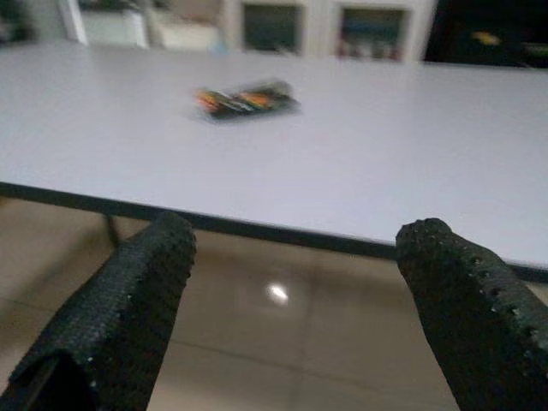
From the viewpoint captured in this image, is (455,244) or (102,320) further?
(455,244)

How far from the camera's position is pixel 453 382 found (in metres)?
0.074

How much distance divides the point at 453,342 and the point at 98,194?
0.248 meters

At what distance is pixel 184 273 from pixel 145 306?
0.083 feet

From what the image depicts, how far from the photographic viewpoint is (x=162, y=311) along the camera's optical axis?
0.076 m

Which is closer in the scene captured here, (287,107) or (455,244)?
(455,244)

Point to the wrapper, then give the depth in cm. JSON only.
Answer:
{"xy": [247, 98], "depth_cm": 39.2}

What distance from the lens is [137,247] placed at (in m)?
0.076

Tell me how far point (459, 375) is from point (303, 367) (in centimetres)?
88.5

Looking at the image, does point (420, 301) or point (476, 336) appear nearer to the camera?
point (476, 336)

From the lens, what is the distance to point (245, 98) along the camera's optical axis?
0.391m

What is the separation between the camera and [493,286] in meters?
0.065

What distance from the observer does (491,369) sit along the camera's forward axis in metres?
0.063

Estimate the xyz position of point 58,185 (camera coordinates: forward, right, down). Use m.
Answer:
(0.264, -0.166, -0.011)

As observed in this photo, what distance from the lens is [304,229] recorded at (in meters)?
0.223

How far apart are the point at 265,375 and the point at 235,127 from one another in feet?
2.274

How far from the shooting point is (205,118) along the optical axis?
0.408 meters

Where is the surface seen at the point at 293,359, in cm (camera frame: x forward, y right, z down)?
(88.5, 5.2, 41.3)
